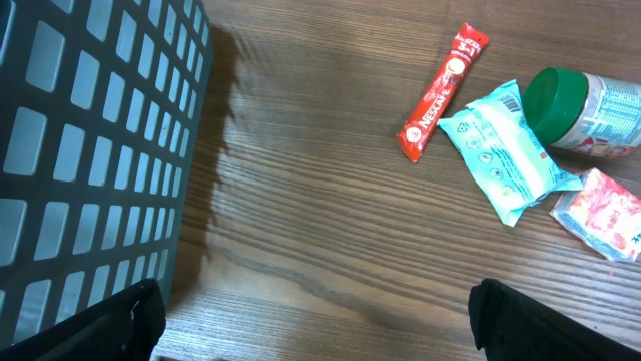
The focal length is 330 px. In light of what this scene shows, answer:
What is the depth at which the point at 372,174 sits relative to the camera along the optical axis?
1.096 feet

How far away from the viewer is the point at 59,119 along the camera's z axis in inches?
5.60

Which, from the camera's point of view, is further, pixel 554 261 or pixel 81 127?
pixel 554 261

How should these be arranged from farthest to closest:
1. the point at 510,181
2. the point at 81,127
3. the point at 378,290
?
the point at 378,290, the point at 510,181, the point at 81,127

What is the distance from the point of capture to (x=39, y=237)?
0.462 feet

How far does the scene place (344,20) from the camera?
0.356m

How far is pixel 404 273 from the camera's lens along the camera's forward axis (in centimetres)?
32.1

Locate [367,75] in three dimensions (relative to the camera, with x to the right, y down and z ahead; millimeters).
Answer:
(49, -112, 347)

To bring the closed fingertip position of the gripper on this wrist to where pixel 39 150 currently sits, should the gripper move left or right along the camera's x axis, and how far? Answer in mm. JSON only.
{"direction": "left", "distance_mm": 117}

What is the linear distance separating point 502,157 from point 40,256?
332 millimetres

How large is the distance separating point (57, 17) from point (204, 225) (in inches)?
9.15

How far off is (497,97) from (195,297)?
355 millimetres

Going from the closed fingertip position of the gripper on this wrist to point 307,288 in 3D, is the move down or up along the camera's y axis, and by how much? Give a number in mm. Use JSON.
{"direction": "down", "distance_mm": 73}

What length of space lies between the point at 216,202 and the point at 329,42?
0.687 ft

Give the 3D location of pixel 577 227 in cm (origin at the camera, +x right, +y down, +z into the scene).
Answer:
(23.7, 4.3, 29.8)

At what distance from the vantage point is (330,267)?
325 mm

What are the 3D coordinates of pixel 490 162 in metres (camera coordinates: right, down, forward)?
(0.158, -0.017, 0.302)

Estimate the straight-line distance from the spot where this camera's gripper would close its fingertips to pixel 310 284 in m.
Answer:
0.239

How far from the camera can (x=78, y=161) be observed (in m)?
0.158

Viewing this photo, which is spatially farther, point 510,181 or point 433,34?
point 433,34

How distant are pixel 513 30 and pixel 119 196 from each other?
1.309 feet

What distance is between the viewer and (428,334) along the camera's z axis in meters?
0.313

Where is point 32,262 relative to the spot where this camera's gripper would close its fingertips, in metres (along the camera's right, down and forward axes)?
(-0.124, 0.001, 0.044)

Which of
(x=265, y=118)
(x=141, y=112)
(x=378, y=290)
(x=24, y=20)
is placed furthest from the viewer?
(x=265, y=118)

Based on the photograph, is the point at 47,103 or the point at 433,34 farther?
the point at 433,34

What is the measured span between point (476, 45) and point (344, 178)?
19.4cm

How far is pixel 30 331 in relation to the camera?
0.144m
